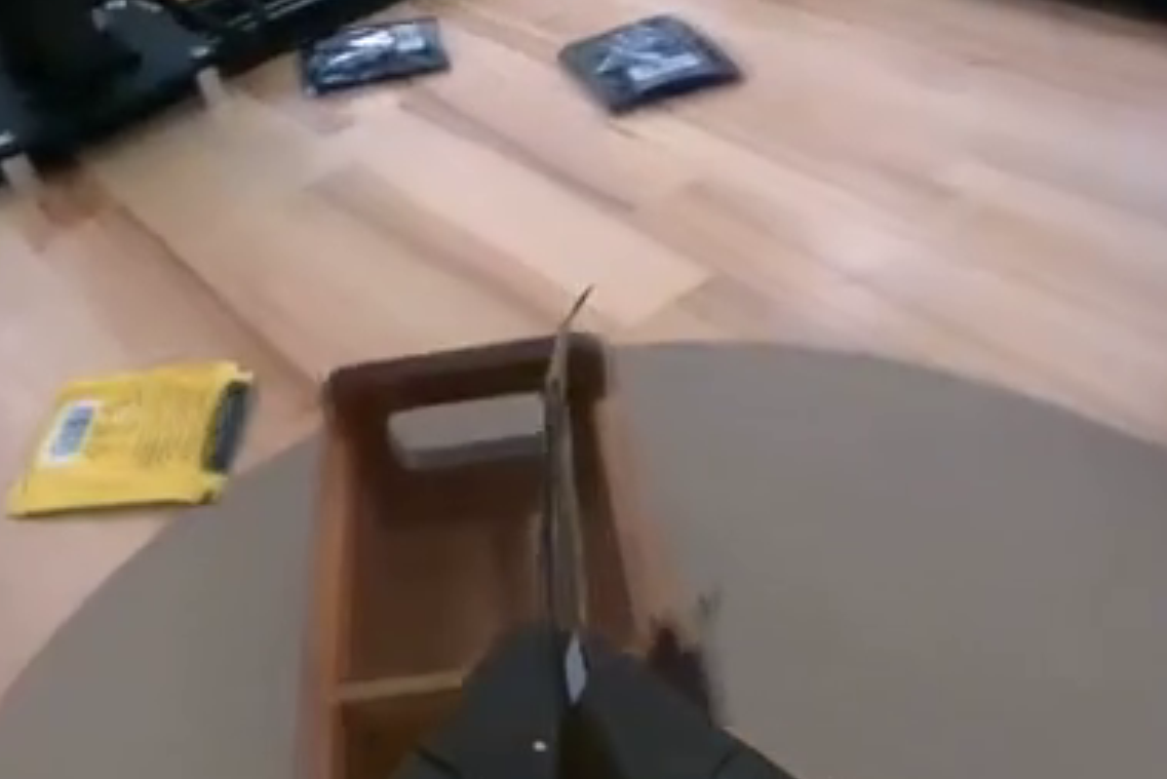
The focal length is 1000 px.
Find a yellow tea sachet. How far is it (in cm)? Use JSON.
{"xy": [143, 432], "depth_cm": 33.6}
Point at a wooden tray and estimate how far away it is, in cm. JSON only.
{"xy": [432, 506], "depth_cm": 27.1}
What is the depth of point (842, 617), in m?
0.253
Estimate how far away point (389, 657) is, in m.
0.248
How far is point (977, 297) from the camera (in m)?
0.327
